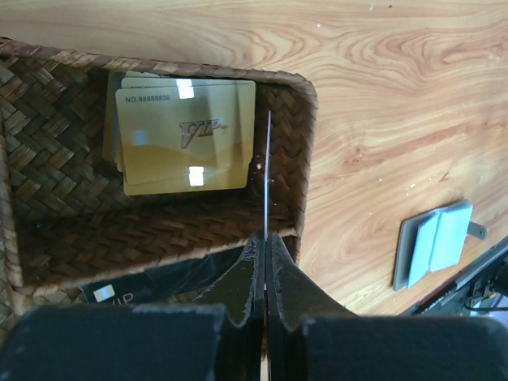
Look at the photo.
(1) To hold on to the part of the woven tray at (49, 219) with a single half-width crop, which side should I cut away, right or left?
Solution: right
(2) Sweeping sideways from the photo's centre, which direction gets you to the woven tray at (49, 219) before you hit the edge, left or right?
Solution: left
